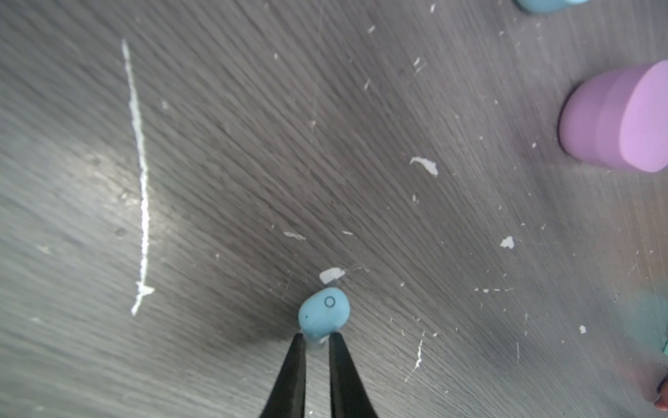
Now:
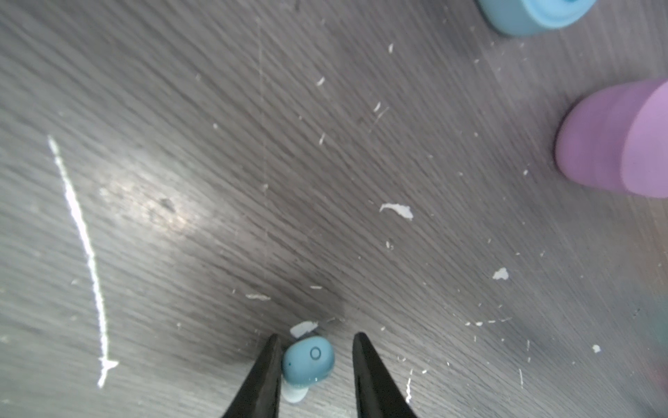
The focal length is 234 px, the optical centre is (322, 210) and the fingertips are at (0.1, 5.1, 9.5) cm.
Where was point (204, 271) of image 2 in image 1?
[248, 201]
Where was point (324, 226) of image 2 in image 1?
[361, 171]
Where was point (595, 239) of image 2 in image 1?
[587, 218]
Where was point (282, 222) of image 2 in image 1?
[324, 161]
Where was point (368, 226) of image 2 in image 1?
[399, 177]
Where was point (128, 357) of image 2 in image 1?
[165, 284]
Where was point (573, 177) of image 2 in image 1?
[574, 152]
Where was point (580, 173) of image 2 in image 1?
[581, 146]
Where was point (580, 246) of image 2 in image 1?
[574, 224]
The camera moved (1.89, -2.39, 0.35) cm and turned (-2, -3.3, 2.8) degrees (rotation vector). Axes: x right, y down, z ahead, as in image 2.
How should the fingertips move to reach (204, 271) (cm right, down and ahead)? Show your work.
Match in image 1: (248, 201)
Lens distortion: small
Corrected for the turn = (248, 201) rotated by (2, 3.3, -2.8) degrees = (262, 196)
Shift in y = 196 - 271 = -75 px
Pixels from centre = 196 - 210 = -14 px
Depth = (focal length * move down - pixels from centre * move ahead) / shift = (234 * (-2.39) - (-14) * 0.35) / (-75) = (-559.26 - (-4.9)) / (-75) = -554.36 / (-75) = 7.4 cm
Right of the camera = (x - centre x) * depth / focal length = (204 - 322) * 7.4 / 234 = -3.7 cm
Down from the camera = (y - centre y) * depth / focal length = (271 - 210) * 7.4 / 234 = 1.9 cm
Offset = (right, down, depth) - fingertips = (-3.7, 1.9, 7.4) - (0.1, 5.1, 9.5) = (-3.8, -3.2, -2.1) cm
Between the fingers? no
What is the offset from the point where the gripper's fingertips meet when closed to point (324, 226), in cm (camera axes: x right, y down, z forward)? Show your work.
Match in image 1: (361, 171)
Lens distortion: small
Corrected for the turn = (361, 171) rotated by (2, 3.3, -2.8) degrees = (373, 160)
Shift in y = 160 - 226 = -66 px
Pixels from centre = 160 - 210 = -50 px
Depth = (focal length * move down - pixels from centre * move ahead) / shift = (234 * (-2.39) - (-50) * 0.35) / (-66) = (-559.26 - (-17.5)) / (-66) = -541.76 / (-66) = 8.2 cm
Right of the camera = (x - centre x) * depth / focal length = (324 - 322) * 8.2 / 234 = 0.1 cm
Down from the camera = (y - centre y) * depth / focal length = (226 - 210) * 8.2 / 234 = 0.6 cm
Offset = (right, down, depth) - fingertips = (0.1, 0.6, 8.2) - (0.1, 5.1, 9.5) = (0.0, -4.5, -1.3) cm
Between the fingers? no
